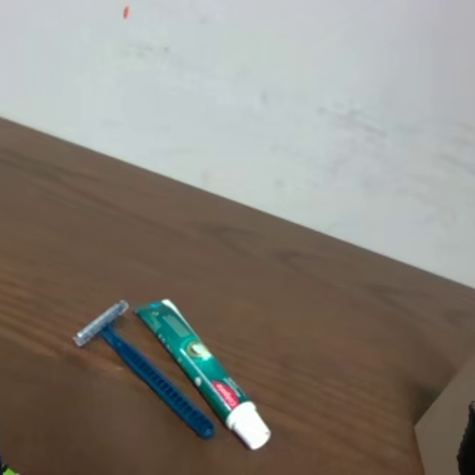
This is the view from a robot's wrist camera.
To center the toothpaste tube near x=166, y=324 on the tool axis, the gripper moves 4.2 centimetres to the left and 12.4 centimetres down.
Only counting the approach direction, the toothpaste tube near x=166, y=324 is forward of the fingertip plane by 23.5 centimetres.
